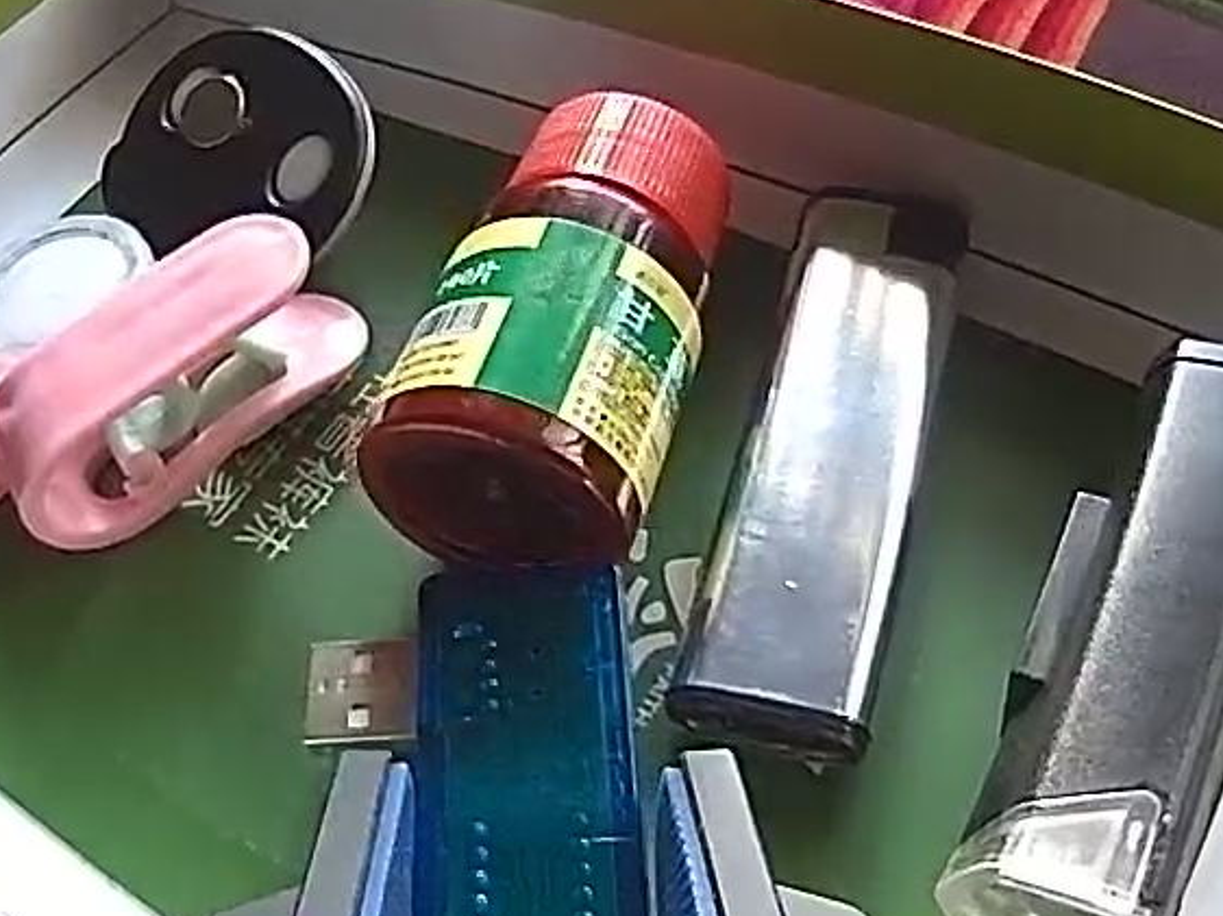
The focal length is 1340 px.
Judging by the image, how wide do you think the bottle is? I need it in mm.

about 29 mm

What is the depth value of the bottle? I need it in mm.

about 132 mm

